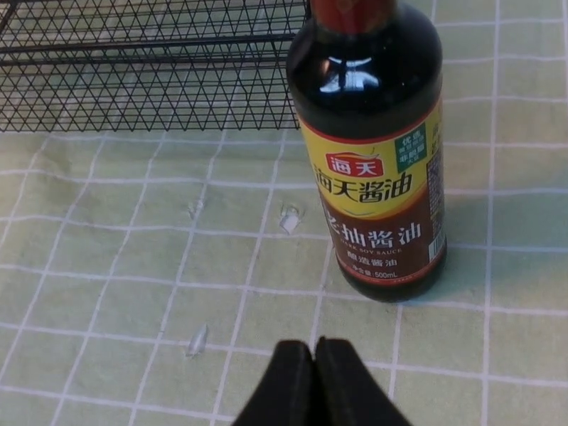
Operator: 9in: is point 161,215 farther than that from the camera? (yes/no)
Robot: yes
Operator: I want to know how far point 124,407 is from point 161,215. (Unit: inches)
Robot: 5.2in
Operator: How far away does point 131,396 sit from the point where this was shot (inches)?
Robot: 14.8in
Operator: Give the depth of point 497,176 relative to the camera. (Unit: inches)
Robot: 16.0in
